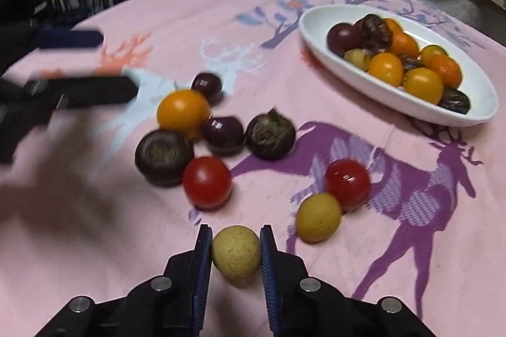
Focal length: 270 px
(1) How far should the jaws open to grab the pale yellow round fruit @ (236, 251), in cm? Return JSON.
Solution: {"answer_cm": 2.2}
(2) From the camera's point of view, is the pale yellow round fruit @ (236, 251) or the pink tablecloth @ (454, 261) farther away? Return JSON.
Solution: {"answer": "pink tablecloth"}
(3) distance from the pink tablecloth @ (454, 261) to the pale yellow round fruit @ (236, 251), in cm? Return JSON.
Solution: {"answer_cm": 14.7}
